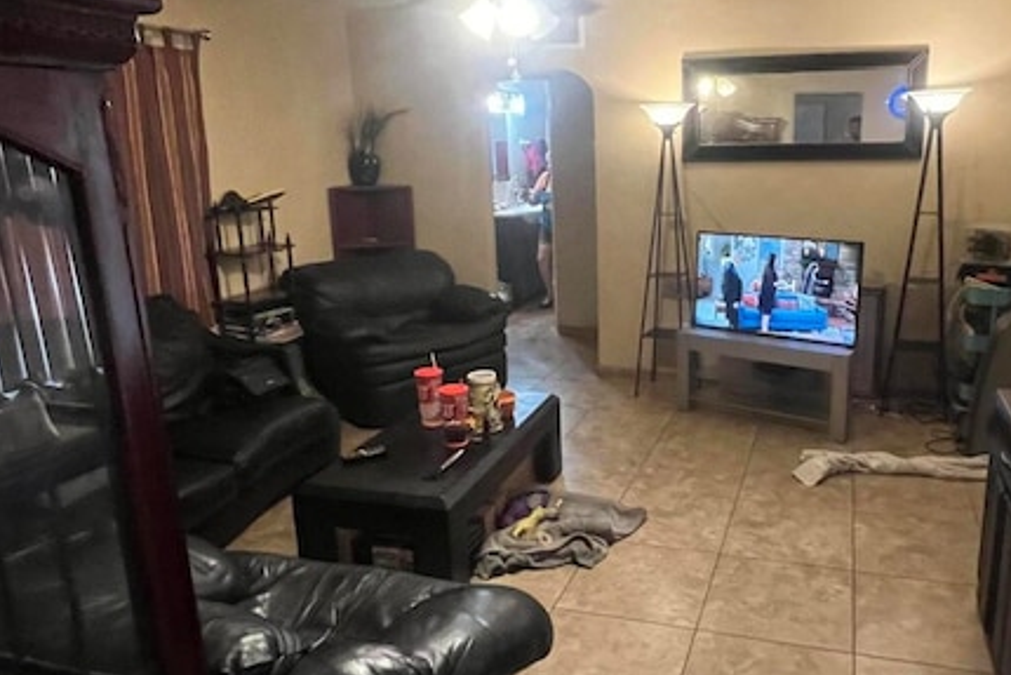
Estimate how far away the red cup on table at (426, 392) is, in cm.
327.3
